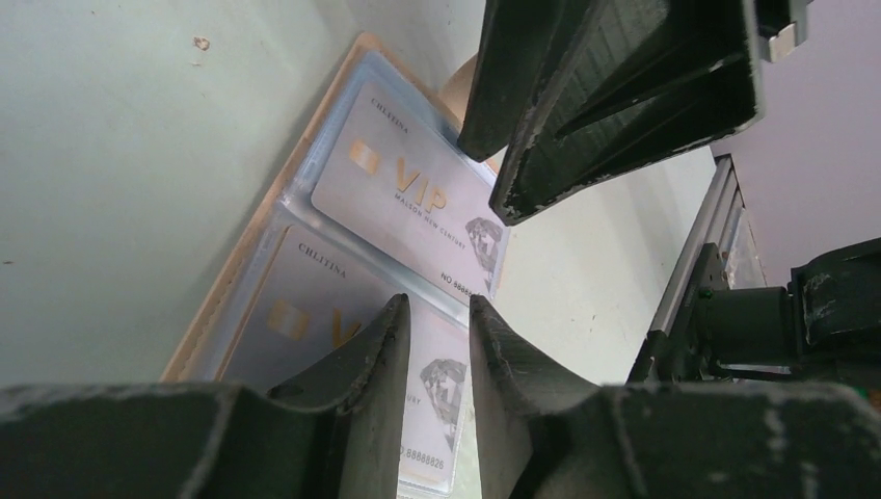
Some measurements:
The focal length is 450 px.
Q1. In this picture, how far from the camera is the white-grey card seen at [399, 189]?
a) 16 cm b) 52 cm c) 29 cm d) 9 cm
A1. a) 16 cm

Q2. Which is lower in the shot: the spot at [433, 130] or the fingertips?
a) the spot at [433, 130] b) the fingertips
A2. b) the fingertips

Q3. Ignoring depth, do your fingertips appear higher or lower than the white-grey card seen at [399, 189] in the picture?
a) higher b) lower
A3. b) lower

